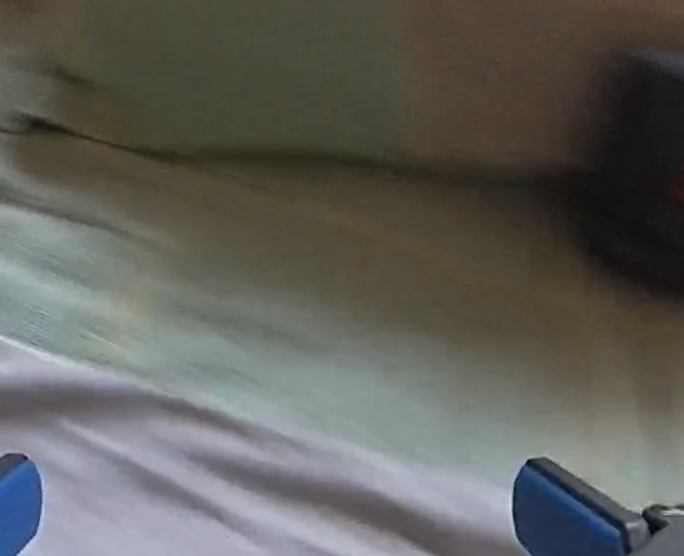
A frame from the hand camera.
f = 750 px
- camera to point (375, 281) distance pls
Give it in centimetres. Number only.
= 25.4
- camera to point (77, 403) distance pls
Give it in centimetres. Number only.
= 19.4
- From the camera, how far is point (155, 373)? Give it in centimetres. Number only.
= 20.8
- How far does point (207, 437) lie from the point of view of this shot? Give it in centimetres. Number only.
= 19.8
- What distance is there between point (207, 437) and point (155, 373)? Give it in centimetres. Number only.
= 2.5
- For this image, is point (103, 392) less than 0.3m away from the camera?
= yes
